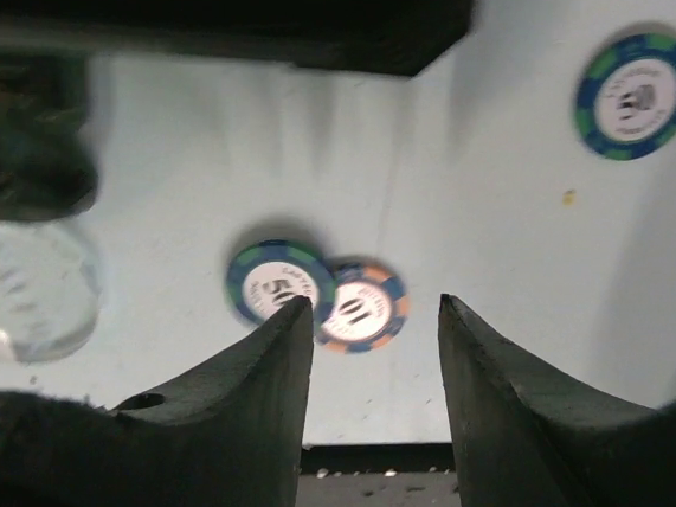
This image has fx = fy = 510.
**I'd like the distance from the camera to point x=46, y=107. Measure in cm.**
Approximately 11.5 centimetres.

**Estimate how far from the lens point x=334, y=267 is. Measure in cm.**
Looks like 18.6 centimetres.

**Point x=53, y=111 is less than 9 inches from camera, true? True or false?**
True

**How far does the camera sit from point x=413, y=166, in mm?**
I'd say 167 millimetres.

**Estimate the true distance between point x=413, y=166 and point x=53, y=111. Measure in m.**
0.101 metres

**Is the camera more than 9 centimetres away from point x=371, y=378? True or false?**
True

